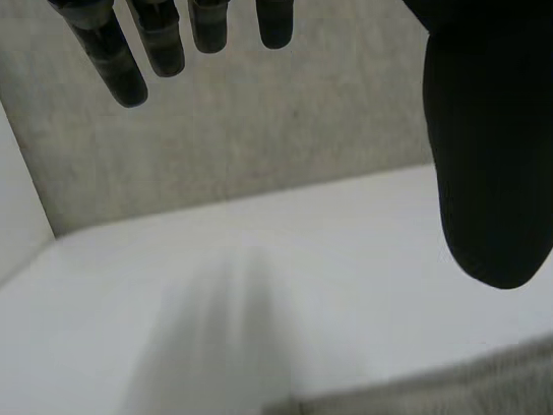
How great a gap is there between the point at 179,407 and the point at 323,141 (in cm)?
39.8

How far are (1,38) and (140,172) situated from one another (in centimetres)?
22.4

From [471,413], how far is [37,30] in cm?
57.6

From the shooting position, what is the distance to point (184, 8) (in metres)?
0.481

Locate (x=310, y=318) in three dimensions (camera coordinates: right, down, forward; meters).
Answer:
(0.024, 0.076, 0.275)

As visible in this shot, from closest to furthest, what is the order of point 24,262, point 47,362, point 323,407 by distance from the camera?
point 323,407 < point 47,362 < point 24,262

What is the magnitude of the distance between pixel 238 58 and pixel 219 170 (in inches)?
5.88

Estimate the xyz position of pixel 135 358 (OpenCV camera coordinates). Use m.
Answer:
(-0.094, 0.101, 0.270)

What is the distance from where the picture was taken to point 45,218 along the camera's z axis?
1.776ft

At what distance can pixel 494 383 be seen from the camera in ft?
0.641

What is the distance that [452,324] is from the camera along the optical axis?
24.1 cm

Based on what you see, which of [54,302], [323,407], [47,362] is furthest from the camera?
[54,302]

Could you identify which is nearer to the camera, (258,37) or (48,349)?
(48,349)

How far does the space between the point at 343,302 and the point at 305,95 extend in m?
0.322

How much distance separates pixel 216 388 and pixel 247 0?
43.6cm

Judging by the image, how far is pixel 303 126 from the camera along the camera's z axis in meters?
0.538

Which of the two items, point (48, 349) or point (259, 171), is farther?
point (259, 171)

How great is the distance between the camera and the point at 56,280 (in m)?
0.419

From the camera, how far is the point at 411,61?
51.4 cm

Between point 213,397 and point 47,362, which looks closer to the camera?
point 213,397

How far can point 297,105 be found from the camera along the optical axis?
52.7 cm

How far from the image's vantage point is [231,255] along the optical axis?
39.6 centimetres

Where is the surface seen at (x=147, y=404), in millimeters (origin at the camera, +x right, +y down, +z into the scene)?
(-73, 111, 229)
